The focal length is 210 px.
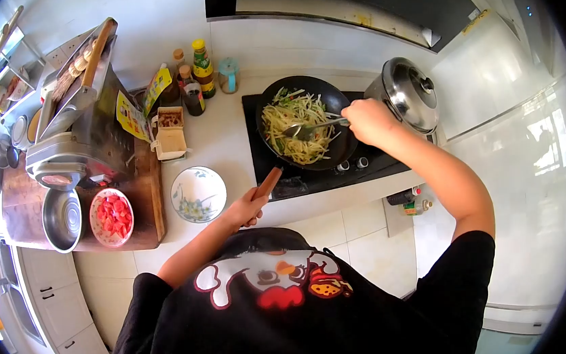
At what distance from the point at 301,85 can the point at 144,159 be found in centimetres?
59.6

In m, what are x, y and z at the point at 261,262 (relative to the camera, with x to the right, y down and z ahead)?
(-0.026, 0.110, 0.253)

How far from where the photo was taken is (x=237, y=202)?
443 millimetres

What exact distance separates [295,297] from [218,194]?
1.632 feet

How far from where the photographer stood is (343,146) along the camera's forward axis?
0.655 meters

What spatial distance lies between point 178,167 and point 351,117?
1.855 ft

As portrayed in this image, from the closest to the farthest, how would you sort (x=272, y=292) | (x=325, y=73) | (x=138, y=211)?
(x=272, y=292), (x=138, y=211), (x=325, y=73)

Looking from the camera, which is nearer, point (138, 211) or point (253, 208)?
point (253, 208)

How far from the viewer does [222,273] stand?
0.222 meters

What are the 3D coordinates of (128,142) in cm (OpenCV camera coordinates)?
(-47.1, -10.3, 50.3)

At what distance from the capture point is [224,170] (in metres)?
0.639

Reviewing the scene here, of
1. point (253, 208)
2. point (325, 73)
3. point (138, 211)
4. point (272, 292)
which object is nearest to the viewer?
point (272, 292)

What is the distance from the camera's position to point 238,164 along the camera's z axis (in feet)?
2.156

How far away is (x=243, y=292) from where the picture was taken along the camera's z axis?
0.666 feet

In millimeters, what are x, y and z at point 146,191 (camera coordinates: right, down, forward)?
(-435, 49, 564)

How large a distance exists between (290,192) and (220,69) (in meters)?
0.488

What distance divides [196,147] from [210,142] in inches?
2.11

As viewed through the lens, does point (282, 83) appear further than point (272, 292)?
Yes

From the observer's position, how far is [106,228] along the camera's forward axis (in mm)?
475

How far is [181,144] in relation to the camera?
62.4 centimetres

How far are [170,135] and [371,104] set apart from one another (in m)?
0.593

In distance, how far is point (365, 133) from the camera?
31.5 centimetres
